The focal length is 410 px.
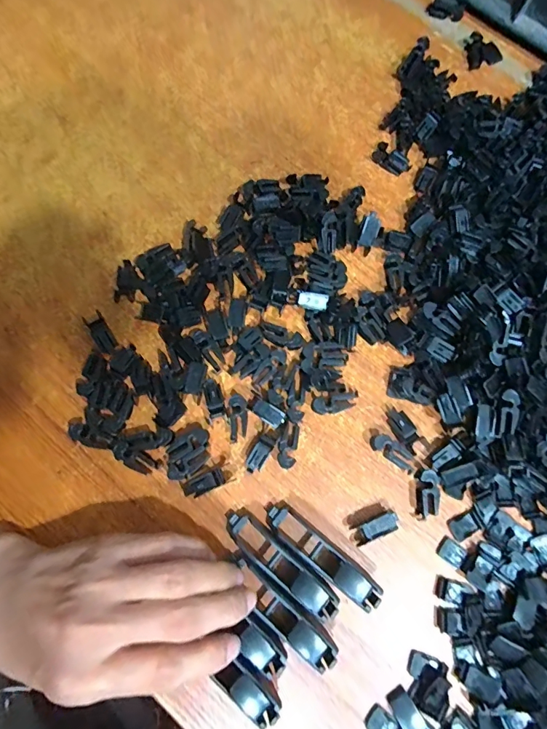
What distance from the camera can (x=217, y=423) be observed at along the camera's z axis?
0.836 feet

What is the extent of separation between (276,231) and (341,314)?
0.234ft

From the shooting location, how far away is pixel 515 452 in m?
0.241

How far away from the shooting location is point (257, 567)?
0.736 ft

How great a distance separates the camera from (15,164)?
0.303 m

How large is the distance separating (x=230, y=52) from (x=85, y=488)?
1.161 ft

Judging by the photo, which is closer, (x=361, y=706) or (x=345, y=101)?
(x=361, y=706)

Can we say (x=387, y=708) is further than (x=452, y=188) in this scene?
No

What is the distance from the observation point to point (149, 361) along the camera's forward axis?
0.864ft

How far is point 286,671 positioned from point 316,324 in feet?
0.660

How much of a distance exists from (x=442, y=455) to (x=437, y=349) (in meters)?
0.066

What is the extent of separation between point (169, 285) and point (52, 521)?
0.160m

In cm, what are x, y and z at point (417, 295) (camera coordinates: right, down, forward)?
(9.8, -4.7, 27.5)

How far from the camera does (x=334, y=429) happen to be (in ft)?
0.848

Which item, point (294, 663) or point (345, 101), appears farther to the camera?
point (345, 101)

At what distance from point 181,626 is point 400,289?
235 millimetres

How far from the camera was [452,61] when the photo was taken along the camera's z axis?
33.8 cm

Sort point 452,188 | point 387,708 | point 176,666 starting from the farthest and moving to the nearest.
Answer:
point 452,188, point 387,708, point 176,666

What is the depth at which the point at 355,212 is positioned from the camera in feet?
0.954

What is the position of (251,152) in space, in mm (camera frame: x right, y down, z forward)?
(-17, -162, 309)

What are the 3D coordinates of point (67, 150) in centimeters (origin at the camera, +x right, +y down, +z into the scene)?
(-15.4, -16.0, 30.3)

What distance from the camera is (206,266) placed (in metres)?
0.271

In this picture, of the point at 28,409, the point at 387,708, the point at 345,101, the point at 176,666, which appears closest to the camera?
the point at 176,666
